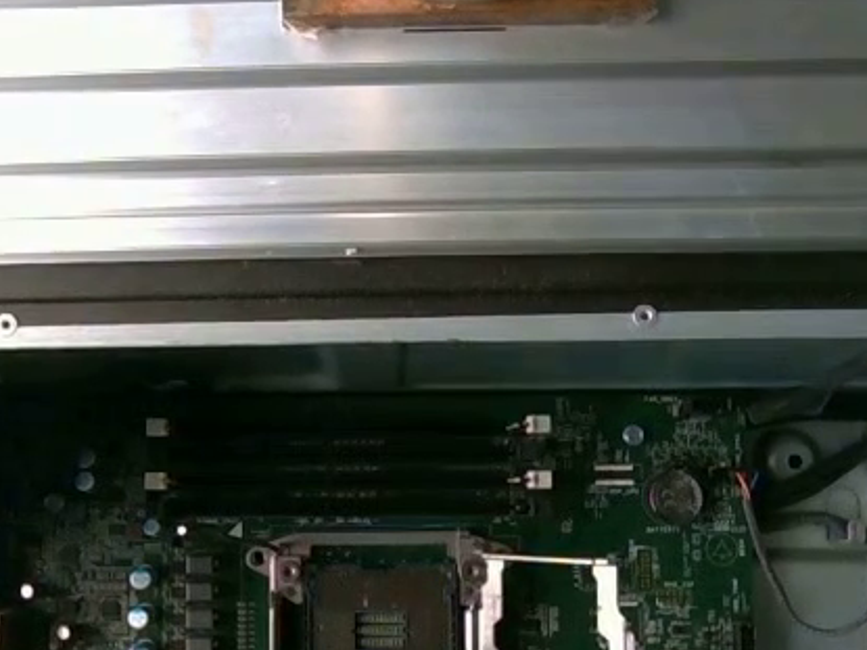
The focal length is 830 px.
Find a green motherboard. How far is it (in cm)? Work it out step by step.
Location: (130, 521)
Opposite edges: (5, 632), (751, 632)
Span in pixels = 751 - 5 = 746 px
True span ≈ 28.1 cm
Depth = focal length * true span / span in pixels = 830 * 28.1 / 746 = 31.3 cm
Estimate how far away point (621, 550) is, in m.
0.319
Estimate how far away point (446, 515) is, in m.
0.320
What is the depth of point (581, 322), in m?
0.175
